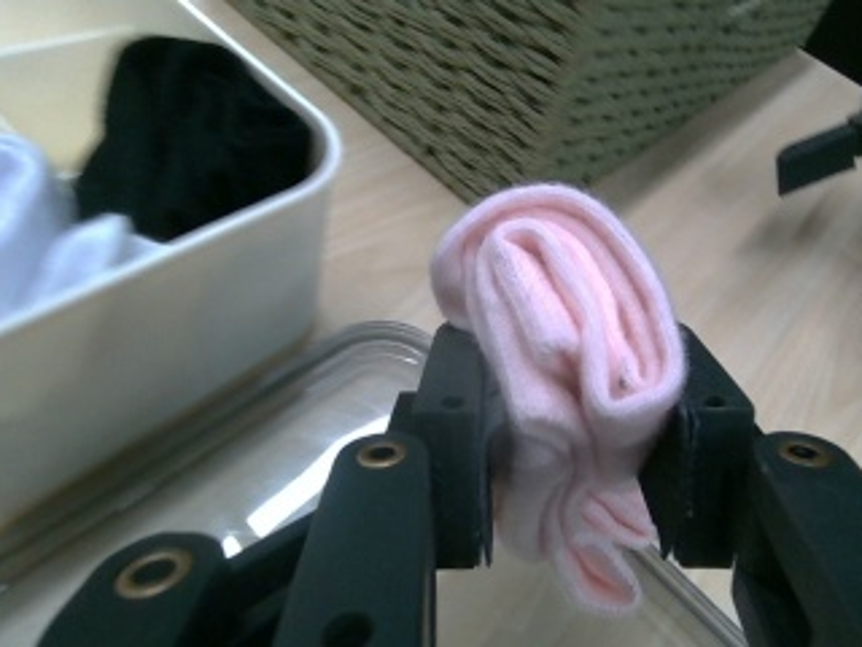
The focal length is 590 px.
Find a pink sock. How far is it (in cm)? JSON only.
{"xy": [545, 279], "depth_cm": 8.7}
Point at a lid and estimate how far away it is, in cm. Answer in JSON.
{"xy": [224, 478], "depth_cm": 17.7}
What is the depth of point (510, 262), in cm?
8.6
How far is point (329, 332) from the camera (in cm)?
21.6
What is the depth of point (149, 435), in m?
0.17
